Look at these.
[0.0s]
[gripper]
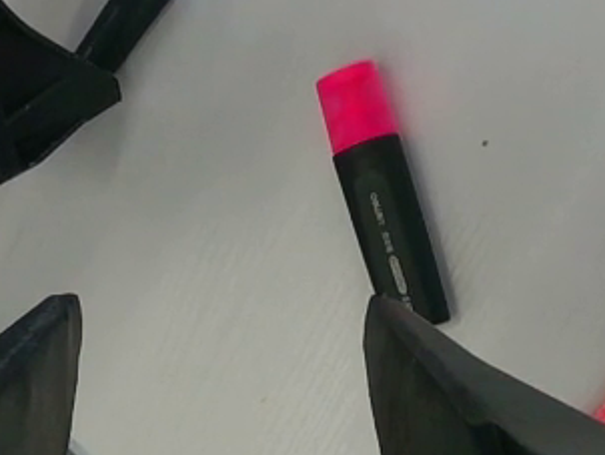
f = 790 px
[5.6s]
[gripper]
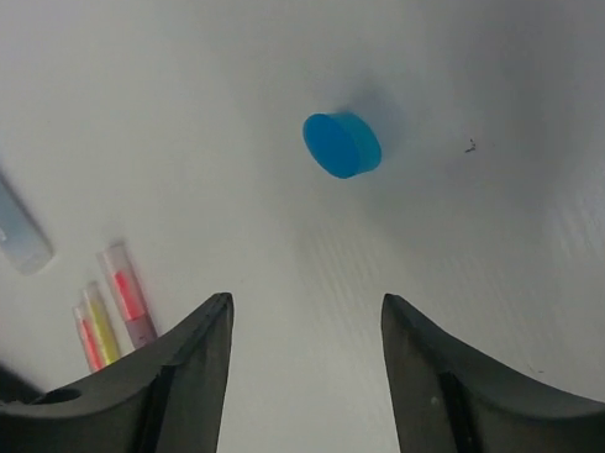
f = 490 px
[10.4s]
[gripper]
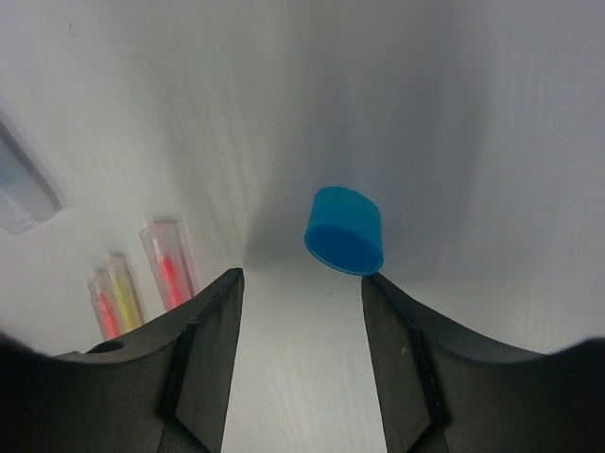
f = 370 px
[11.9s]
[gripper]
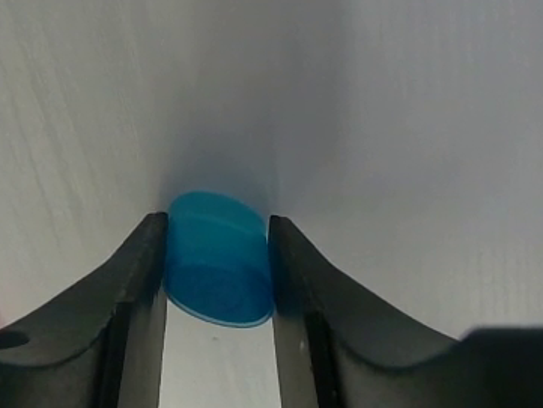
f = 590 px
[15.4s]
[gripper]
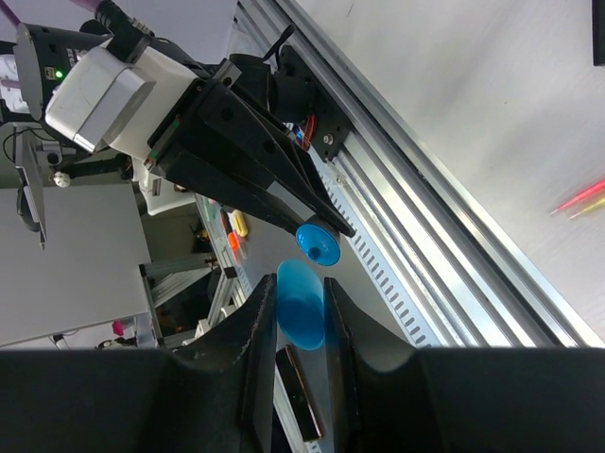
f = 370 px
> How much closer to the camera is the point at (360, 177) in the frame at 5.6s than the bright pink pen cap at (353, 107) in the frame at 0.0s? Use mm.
110 mm
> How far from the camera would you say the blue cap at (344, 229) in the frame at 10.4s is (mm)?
119 mm
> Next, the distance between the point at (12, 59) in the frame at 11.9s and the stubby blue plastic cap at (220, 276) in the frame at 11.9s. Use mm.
69 mm
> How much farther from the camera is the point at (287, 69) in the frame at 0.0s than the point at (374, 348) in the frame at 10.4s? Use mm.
214 mm
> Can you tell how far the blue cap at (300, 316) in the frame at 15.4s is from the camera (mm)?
132 mm
